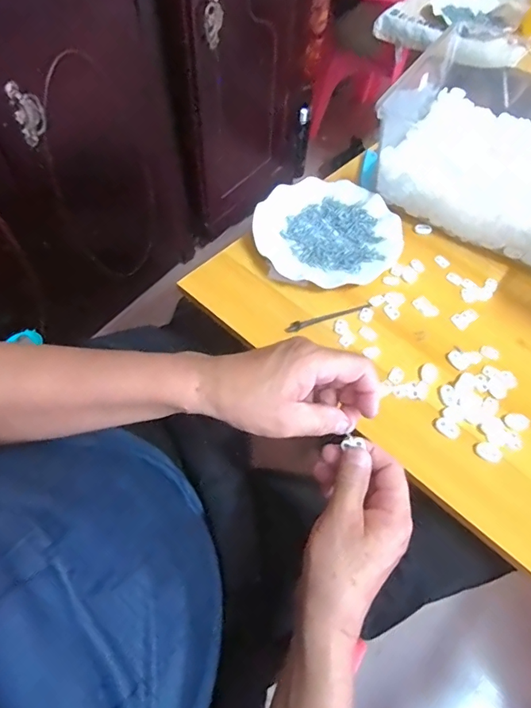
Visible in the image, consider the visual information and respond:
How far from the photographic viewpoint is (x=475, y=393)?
469mm

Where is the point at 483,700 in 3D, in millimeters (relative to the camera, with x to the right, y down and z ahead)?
(378, 598, 811)

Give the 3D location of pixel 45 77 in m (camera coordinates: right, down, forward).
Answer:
(-0.310, -0.391, 0.642)

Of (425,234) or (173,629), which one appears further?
(425,234)

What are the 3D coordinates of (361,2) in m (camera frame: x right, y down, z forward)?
(0.238, -0.872, 1.084)

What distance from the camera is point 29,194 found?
74.7cm

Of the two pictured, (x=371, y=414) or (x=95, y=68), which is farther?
(x=95, y=68)

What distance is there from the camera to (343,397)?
368 mm

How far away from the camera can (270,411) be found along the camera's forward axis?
1.067ft

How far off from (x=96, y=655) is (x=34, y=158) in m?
0.696

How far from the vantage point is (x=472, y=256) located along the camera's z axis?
1.886ft

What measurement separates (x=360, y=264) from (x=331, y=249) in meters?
0.043

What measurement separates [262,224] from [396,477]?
0.355m

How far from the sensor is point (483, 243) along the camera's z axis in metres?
0.570

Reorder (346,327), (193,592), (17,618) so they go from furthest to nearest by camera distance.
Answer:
(346,327), (193,592), (17,618)

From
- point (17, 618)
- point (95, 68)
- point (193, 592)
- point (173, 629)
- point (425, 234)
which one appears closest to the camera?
point (17, 618)

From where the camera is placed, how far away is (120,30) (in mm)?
681

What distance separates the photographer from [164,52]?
77.2 centimetres

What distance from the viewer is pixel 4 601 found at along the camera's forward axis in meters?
0.236

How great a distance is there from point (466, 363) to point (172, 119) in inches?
28.57

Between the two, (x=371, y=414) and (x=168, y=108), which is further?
(x=168, y=108)

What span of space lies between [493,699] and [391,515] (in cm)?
73.5

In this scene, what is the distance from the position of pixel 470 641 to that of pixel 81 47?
117.7 cm
